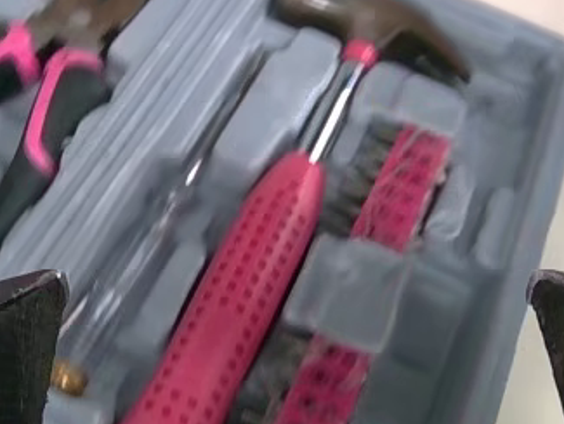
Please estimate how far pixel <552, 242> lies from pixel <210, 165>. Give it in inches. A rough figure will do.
4 inches or so.
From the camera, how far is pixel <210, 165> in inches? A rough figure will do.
Close to 8 inches.
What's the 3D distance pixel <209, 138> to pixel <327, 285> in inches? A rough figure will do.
roughly 2 inches
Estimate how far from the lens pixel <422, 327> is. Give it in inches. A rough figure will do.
Looks like 8 inches.
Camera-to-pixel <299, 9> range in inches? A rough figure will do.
10 inches.
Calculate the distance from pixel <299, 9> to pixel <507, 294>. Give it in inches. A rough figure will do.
Close to 5 inches.
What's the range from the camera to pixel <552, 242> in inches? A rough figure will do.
Roughly 9 inches.
